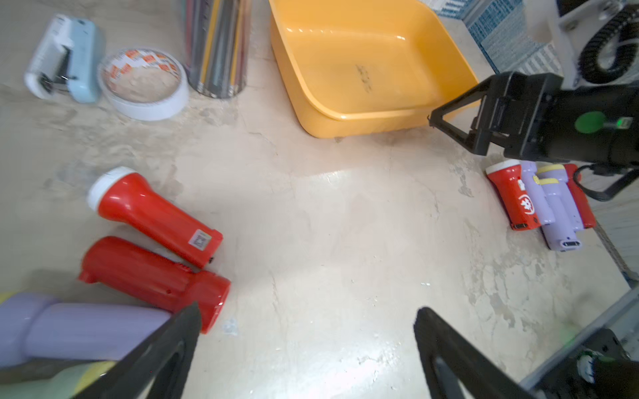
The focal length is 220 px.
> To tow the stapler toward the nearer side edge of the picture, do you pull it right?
no
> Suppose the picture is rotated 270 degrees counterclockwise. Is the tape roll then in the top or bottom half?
top
